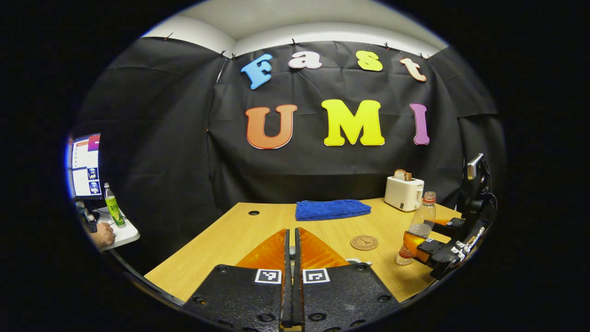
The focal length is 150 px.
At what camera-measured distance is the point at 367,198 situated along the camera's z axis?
0.740 m

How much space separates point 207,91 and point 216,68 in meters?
0.280

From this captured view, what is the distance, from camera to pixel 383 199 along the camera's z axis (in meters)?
0.702

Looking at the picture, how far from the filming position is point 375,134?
0.692 metres

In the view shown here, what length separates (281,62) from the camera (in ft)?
2.583

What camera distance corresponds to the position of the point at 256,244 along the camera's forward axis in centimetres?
38.4

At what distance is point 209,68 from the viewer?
2.285 feet

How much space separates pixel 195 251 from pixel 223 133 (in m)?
0.725

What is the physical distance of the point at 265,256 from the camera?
9.4 centimetres

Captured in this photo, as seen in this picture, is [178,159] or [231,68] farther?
[231,68]

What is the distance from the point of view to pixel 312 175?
0.746m

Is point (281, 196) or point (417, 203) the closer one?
point (417, 203)

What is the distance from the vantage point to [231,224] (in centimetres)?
50.5

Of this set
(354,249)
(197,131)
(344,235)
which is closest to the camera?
(354,249)

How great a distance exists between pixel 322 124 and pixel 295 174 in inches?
13.21

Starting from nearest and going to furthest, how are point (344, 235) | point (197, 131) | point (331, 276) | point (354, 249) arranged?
point (331, 276) → point (354, 249) → point (344, 235) → point (197, 131)

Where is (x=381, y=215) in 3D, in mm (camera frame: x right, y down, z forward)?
(385, 238, 528)

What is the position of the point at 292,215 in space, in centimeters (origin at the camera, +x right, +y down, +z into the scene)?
(-0.5, 24.1, 62.6)

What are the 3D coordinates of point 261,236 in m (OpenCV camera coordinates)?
(-0.108, 0.262, 0.438)

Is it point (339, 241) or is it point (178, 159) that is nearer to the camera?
point (339, 241)

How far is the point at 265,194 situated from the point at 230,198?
23.7cm

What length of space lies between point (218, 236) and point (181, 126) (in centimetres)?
66.9

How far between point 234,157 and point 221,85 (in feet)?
2.043
